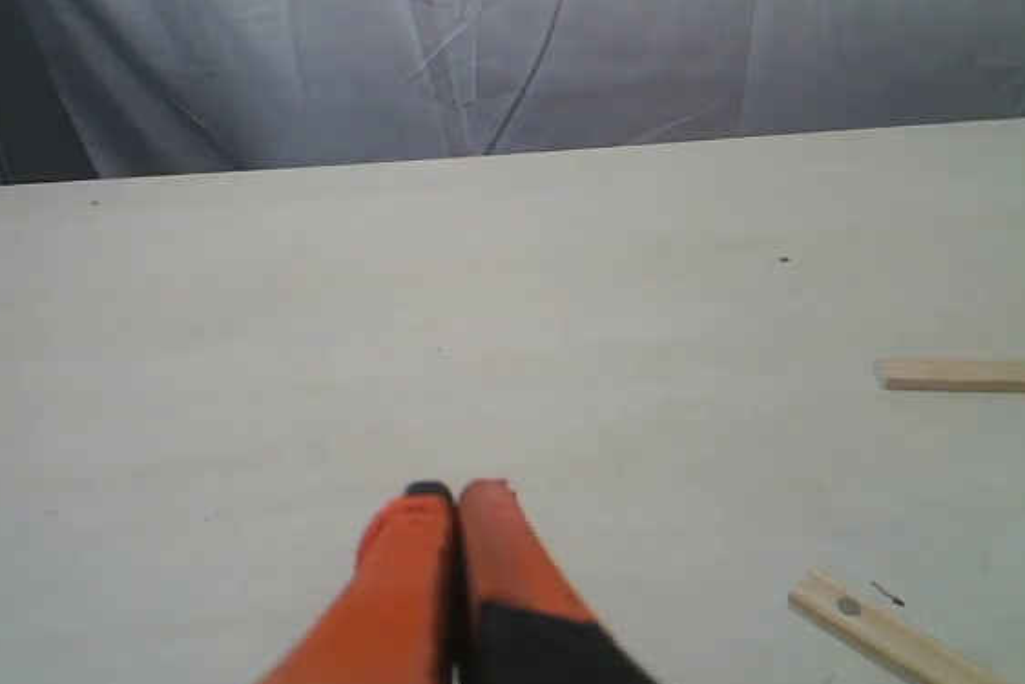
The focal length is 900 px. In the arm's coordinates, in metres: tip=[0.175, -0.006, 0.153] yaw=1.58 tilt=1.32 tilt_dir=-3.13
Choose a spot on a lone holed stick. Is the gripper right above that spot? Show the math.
Lone holed stick: pixel (916, 657)
Where the gripper would land: below the image
Offset right in the image ≈ 0.156 m
Offset up in the image ≈ 0.104 m
Image right, in the arm's axes = (cos(yaw), sin(yaw)) = (cos(1.58), sin(1.58)) = (-0.009, 1.000)
Image up, in the arm's axes = (-sin(yaw), cos(yaw)) = (-1.000, -0.009)
Move = offset right * image right + offset up * image up = 0.156 * (-0.009, 1.000) + 0.104 * (-1.000, -0.009) = (-0.105, 0.155) m
Target = tip + move = (0.175, -0.006) + (-0.105, 0.155) = (0.070, 0.149) m
Distance to move = sqrt((-0.105)^2 + 0.155^2) = 0.187 m
Lined up (within 0.02 m)? 0.187 >= 0.02, so no
